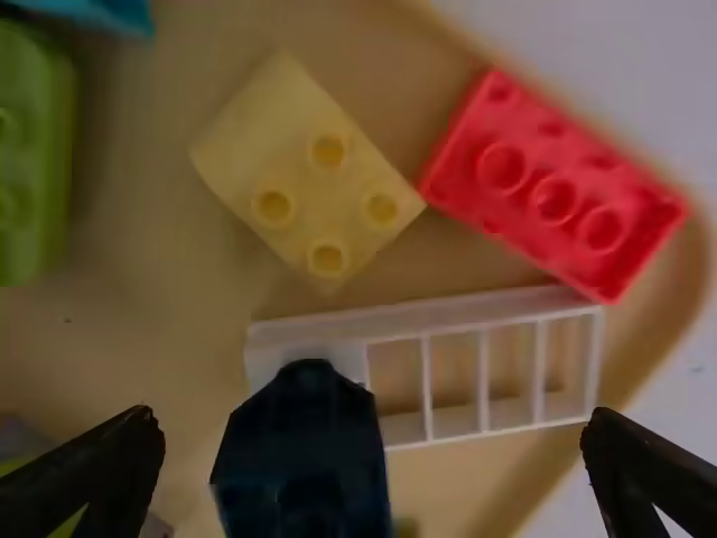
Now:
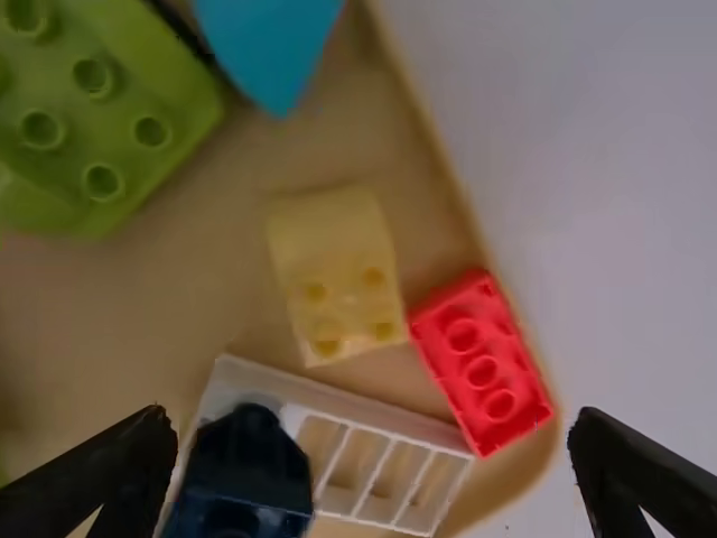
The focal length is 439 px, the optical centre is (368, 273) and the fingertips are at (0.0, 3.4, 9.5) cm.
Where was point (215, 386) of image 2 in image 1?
[252, 360]
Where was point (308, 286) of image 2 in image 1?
[269, 204]
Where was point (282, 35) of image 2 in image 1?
out of view
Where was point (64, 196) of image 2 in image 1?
out of view
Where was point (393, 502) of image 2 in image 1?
[526, 397]
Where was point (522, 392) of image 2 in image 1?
[625, 200]
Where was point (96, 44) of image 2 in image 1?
out of view
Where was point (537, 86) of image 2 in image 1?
out of view
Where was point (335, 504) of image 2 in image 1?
[456, 426]
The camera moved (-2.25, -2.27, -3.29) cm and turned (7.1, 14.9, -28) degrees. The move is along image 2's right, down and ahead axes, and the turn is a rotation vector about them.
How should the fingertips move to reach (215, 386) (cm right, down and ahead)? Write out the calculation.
In image 1: (252, 360)
Lens distortion: small
With the camera's turn undone = (252, 360) rotated by (-7.1, -14.9, 28) degrees = (70, 325)
Shift in x = 70 - 215 = -145 px
Pixels from centre = 70 - 368 = -298 px
Depth = (focal length · move right - pixels from centre · move ahead) / shift = (439 · (-2.25) - (-298) · (-3.29)) / (-145) = (-987.75 - 980.42) / (-145) = -1968.17 / (-145) = 13.6 cm
Right of the camera = (x - centre x) · depth / focal length = (215 - 368) · 13.6 / 439 = -4.7 cm
Down from the camera = (y - centre y) · depth / focal length = (386 - 273) · 13.6 / 439 = 3.5 cm
From the fingertips = (right, down, depth) - fingertips = (-4.7, 3.5, 13.6) - (0.0, 3.4, 9.5) = (-4.7, 0.1, 4.1) cm
Between the fingers? no
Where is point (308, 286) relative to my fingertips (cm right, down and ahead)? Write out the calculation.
In image 1: (269, 204)
Lens distortion: small
With the camera's turn undone = (269, 204) rotated by (-7.1, -14.9, 28) degrees = (182, 184)
Shift in x = 182 - 308 = -126 px
Pixels from centre = 182 - 368 = -186 px
Depth = (focal length · move right - pixels from centre · move ahead) / shift = (439 · (-2.25) - (-186) · (-3.29)) / (-126) = (-987.75 - 611.94) / (-126) = -1599.69 / (-126) = 12.7 cm
Right of the camera = (x - centre x) · depth / focal length = (308 - 368) · 12.7 / 439 = -1.7 cm
Down from the camera = (y - centre y) · depth / focal length = (286 - 273) · 12.7 / 439 = 0.4 cm
From the fingertips = (right, down, depth) - fingertips = (-1.7, 0.4, 12.7) - (0.0, 3.4, 9.5) = (-1.7, -3.0, 3.2) cm
Between the fingers? no
